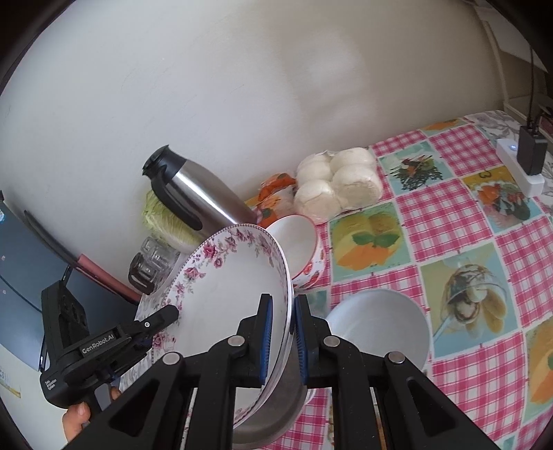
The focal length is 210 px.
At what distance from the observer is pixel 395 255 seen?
0.250 meters

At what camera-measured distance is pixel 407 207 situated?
274 mm

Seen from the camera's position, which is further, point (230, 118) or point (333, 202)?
point (230, 118)

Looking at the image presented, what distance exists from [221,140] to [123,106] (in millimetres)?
322

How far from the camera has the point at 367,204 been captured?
1.030 feet

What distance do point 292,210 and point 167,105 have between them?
0.407 m

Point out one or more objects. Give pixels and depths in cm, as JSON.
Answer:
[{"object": "plain white round bowl", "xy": [380, 325], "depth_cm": 19.0}]

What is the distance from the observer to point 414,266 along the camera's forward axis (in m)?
0.227

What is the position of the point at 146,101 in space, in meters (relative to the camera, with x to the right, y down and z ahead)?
(-0.339, -0.359, 0.367)

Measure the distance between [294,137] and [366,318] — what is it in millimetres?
416

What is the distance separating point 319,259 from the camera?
0.274 metres

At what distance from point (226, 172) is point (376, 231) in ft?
1.390

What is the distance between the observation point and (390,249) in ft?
0.853

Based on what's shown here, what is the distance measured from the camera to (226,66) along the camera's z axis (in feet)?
1.049

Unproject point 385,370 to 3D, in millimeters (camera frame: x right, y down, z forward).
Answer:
(39, 47, 61)

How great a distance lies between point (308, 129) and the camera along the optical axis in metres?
0.433

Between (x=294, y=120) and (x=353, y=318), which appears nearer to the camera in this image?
(x=353, y=318)

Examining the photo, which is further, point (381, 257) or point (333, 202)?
point (333, 202)
